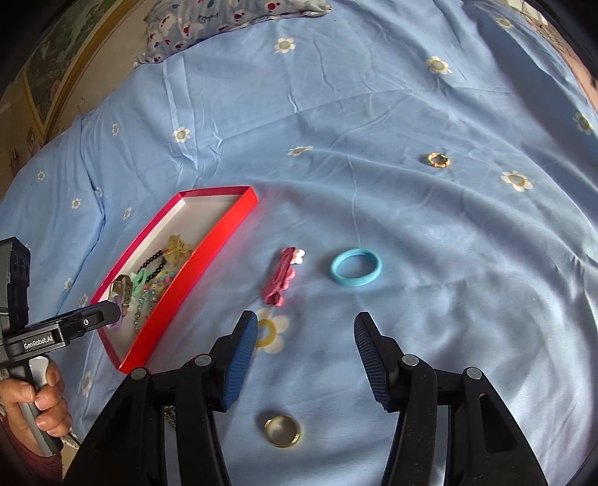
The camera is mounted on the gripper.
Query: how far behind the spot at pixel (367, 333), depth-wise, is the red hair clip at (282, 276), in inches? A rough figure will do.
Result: 4 in
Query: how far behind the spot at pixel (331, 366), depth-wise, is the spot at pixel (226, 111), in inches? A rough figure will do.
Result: 11 in
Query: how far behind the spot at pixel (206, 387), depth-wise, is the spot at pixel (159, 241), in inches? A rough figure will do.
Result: 11 in
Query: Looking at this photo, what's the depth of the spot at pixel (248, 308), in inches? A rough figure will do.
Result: 8 in
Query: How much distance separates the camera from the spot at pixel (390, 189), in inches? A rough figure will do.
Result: 9 in
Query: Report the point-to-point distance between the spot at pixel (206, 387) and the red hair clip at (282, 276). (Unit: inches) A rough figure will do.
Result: 5 in
